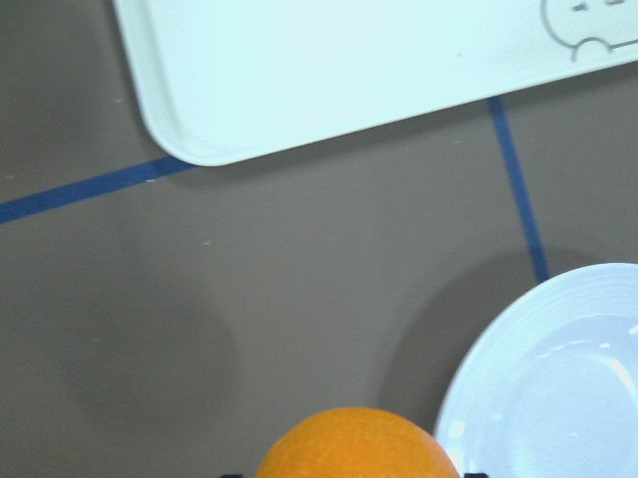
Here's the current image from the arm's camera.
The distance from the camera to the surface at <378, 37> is 27.1 cm.
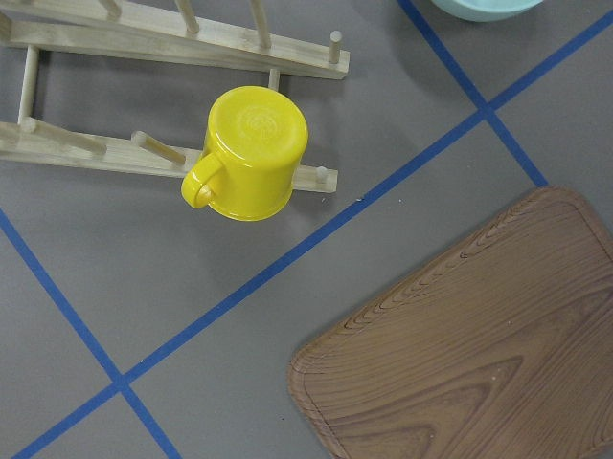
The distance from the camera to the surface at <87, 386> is 38.8 cm.
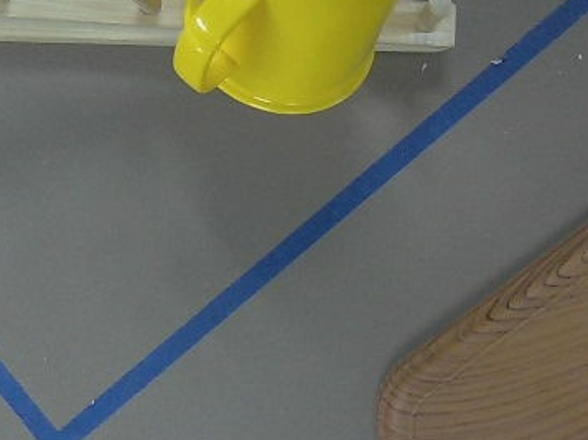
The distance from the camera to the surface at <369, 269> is 34.5 cm.
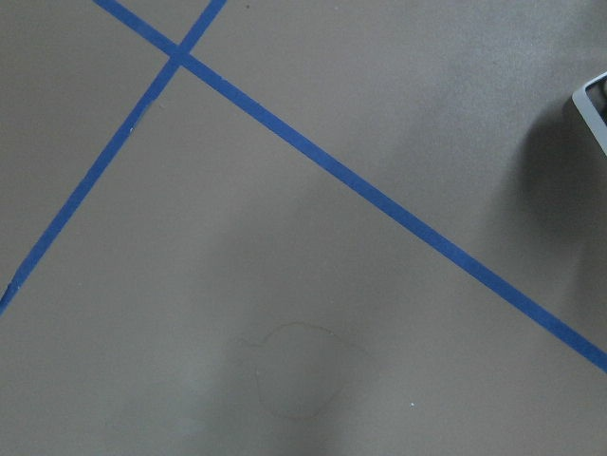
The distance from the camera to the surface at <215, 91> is 31.3 cm.
